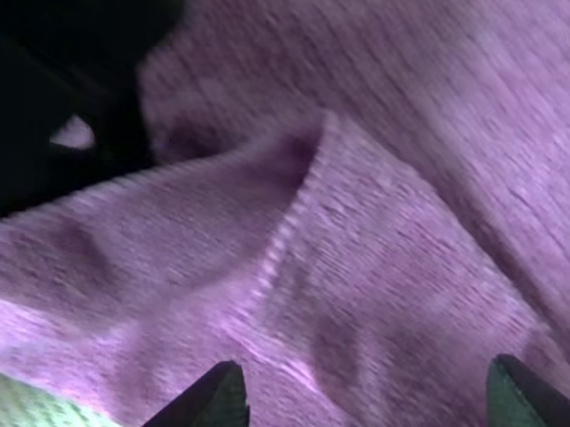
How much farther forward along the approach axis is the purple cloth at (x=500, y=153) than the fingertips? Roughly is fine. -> 8 centimeters
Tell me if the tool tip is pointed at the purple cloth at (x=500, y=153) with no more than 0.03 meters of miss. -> no
